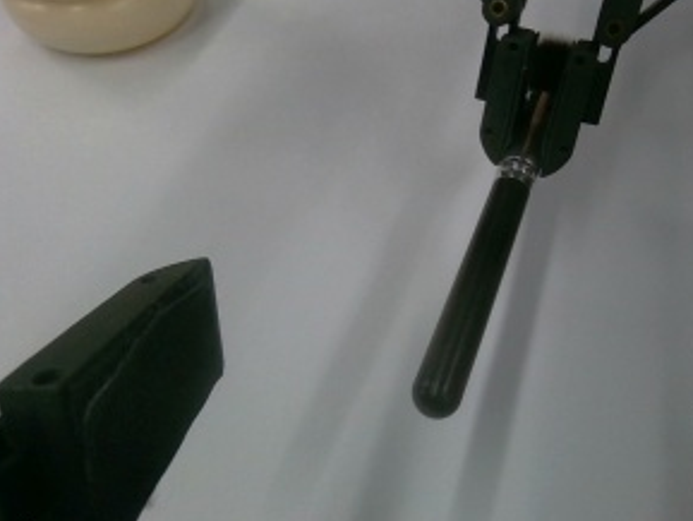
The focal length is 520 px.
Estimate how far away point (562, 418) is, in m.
0.182
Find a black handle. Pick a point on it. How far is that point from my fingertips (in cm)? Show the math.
Where the fingertips would meet: at (454, 277), depth ≈ 11.4 cm
Black handle: at (442, 375), depth ≈ 12.2 cm
Ahead = object depth - fingertip depth = 12.2 - 11.4 = 0.8 cm
Right of the fingertips ≈ -0.2 cm
Down from the fingertips ≈ 2.4 cm
Distance = sqrt(ahead^2 + right^2 + down^2) = sqrt(0.8^2 + (-0.2)^2 + 2.4^2) = 2.5 cm
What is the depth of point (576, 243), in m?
0.222
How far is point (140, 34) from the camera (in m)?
0.278
